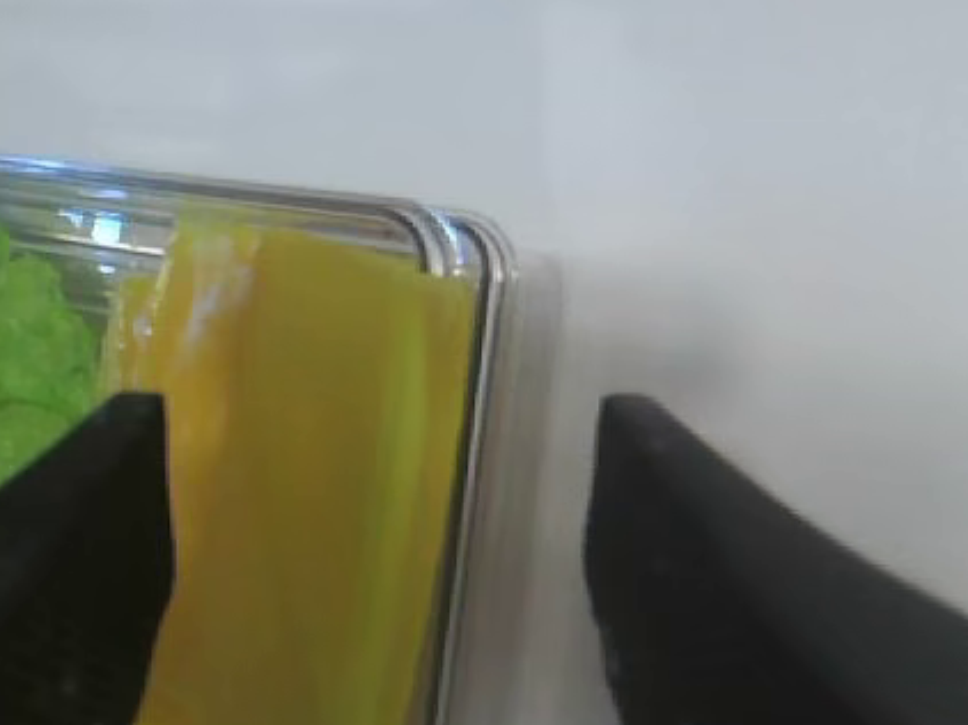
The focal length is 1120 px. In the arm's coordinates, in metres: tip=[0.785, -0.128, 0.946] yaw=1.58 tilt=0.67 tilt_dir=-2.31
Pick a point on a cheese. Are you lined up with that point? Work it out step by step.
Cheese: pixel (294, 515)
Where the gripper would land if lowered straight down: (478, 452)
Error right in the picture ≈ -0.038 m
Error up in the picture ≈ -0.014 m
Picture right, in the arm's axes = (cos(yaw), sin(yaw)) = (cos(1.58), sin(1.58)) = (-0.009, 1.000)
Picture up, in the arm's axes = (-sin(yaw), cos(yaw)) = (-1.000, -0.009)
Move = error right · picture right + error up · picture up = -0.038 · (-0.009, 1.000) + (-0.014) · (-1.000, -0.009) = (0.014, -0.038) m
Goal = tip + move = (0.785, -0.128) + (0.014, -0.038) = (0.799, -0.166) m
Length of the move = √(0.014² + (-0.038)²) = 0.040 m
Lined up (within 0.02 m)? 0.040 ≥ 0.02, so no
